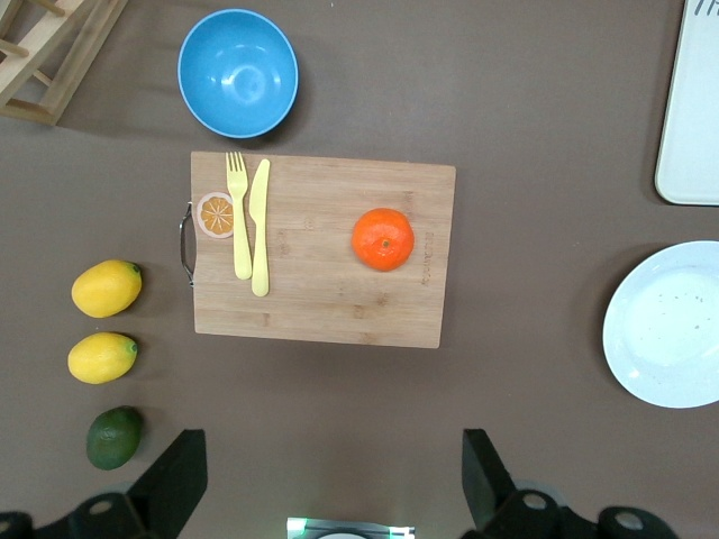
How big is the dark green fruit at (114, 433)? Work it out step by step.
True size: about 7.6 cm
Endpoints: (114, 408), (114, 467)
Size in the image = 467 - 408 = 59 px
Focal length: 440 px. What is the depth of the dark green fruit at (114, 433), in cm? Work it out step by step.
Depth = focal length * true size / size in the image = 440 * 7.6 / 59 = 56.7 cm
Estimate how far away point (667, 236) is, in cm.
55.9
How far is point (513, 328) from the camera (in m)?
0.585
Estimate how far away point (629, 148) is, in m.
0.539
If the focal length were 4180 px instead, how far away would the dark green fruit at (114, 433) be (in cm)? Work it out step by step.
Depth = focal length * true size / size in the image = 4180 * 7.6 / 59 = 538.4 cm
